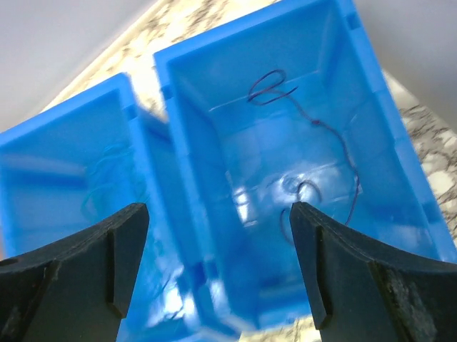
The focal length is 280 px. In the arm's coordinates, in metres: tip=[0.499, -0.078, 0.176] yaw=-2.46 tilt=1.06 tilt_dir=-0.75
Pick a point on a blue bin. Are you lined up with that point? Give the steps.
Blue bin: at (246, 154)
Spot straight below the gripper: (259, 214)
Gap right in the image: about -0.011 m
Gap up in the image: about 0.064 m
Image right, in the arm's axes = (cos(yaw), sin(yaw)) = (cos(-2.46), sin(-2.46)) = (-0.777, -0.630)
Image up, in the arm's axes = (-sin(yaw), cos(yaw)) = (0.630, -0.777)
Move = gap right * image right + gap up * image up = -0.011 * (-0.777, -0.630) + 0.064 * (0.630, -0.777) = (0.049, -0.043) m
New position = tip + move = (0.499, -0.078) + (0.049, -0.043) = (0.548, -0.121) m
Distance to move = sqrt(0.049^2 + (-0.043)^2) = 0.065 m
Lined up (within 0.02 m)? 0.065 >= 0.02, so no
